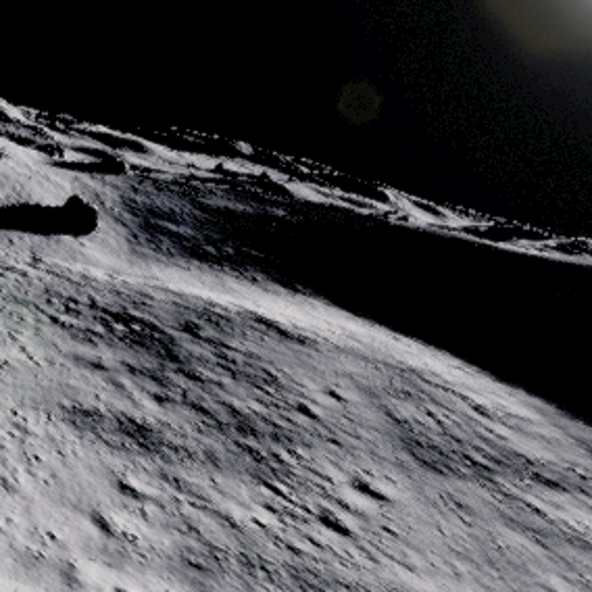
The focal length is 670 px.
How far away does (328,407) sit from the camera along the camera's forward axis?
30599 millimetres

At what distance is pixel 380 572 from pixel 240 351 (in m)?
15.8

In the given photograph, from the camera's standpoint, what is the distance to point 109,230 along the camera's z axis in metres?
55.6

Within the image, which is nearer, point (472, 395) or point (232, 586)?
point (232, 586)

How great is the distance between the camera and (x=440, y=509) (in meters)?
24.9

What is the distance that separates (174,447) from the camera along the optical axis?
77.1 ft

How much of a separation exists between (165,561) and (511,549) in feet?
39.1

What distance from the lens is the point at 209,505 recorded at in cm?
2067

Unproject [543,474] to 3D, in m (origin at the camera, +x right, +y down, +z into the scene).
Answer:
(10.39, 7.12, 30.85)

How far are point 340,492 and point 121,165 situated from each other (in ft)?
200

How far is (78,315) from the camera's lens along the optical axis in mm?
33204

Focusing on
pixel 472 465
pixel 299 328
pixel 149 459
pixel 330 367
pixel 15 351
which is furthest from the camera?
pixel 299 328

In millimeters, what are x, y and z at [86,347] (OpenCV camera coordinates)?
(-9109, 1970, 29702)

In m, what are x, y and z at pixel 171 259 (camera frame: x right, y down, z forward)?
(-10.12, -3.27, 54.37)

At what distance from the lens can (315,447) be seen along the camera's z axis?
26643mm

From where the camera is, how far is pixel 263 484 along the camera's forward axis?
22.9 metres

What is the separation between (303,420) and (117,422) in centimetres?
787

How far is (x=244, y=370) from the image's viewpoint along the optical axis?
32125 mm

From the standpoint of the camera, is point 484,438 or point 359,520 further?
point 484,438

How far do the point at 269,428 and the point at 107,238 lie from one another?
1233 inches

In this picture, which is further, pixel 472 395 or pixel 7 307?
pixel 472 395

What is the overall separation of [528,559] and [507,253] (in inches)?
2224

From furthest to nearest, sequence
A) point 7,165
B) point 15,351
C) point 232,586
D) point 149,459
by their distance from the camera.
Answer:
point 7,165 → point 15,351 → point 149,459 → point 232,586
